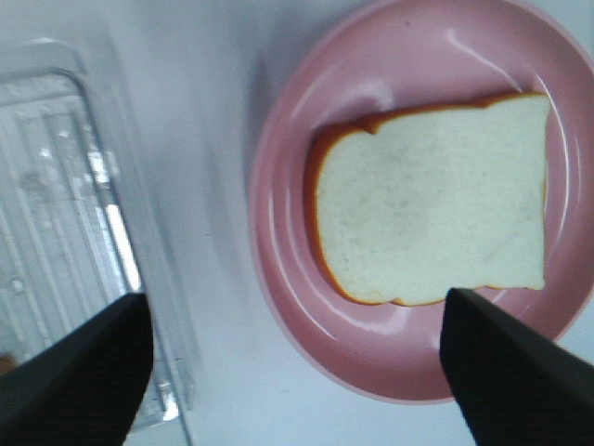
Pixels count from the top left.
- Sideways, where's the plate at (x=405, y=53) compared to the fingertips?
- Right by 58 mm.
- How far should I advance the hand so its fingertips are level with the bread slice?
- 116 mm.
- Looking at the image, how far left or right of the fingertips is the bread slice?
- Right by 68 mm.
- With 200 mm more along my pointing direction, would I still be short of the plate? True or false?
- False.
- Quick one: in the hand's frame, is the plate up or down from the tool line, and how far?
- Up by 60 mm.
